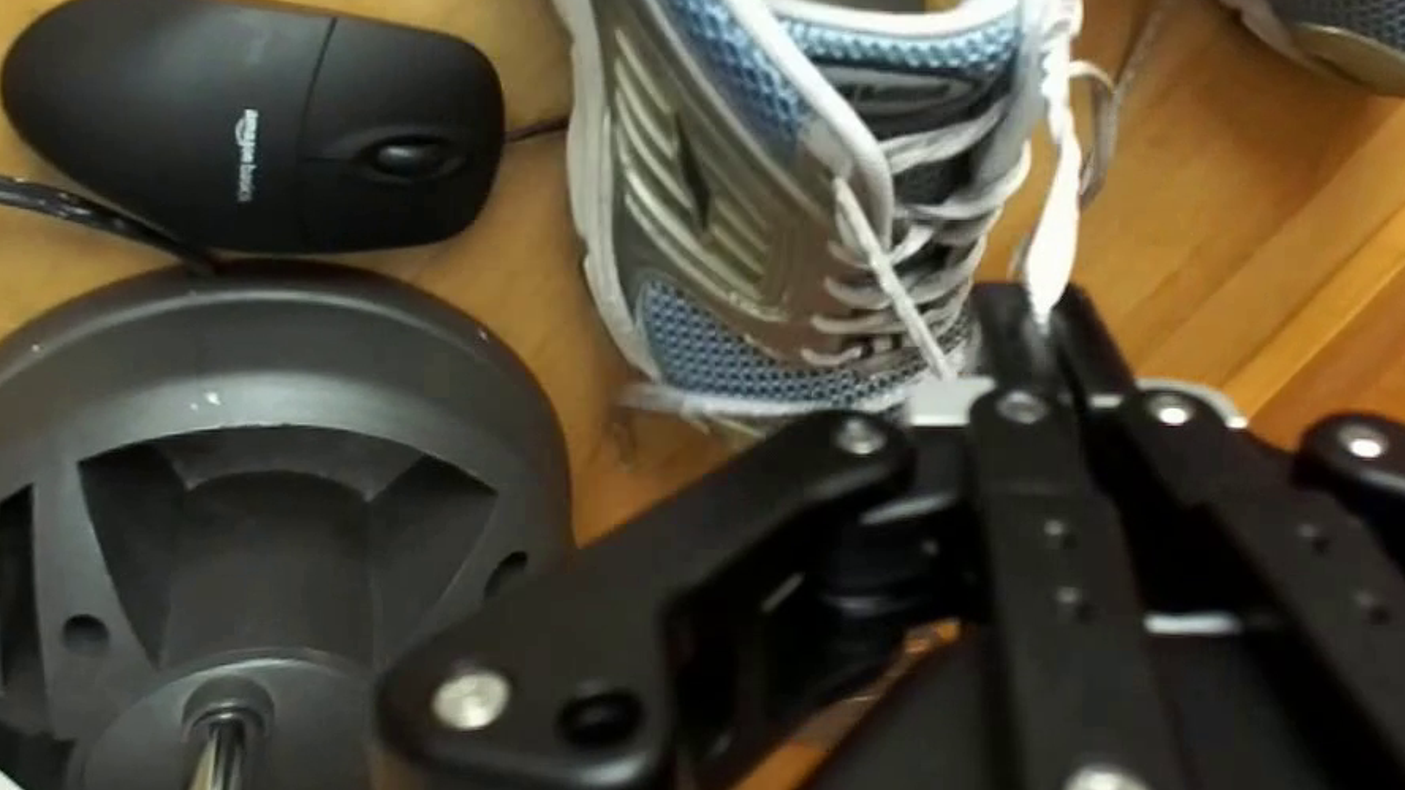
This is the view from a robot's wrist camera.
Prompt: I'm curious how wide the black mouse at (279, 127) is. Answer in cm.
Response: roughly 5.8 centimeters

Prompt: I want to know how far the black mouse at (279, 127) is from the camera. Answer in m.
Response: roughly 0.258 meters

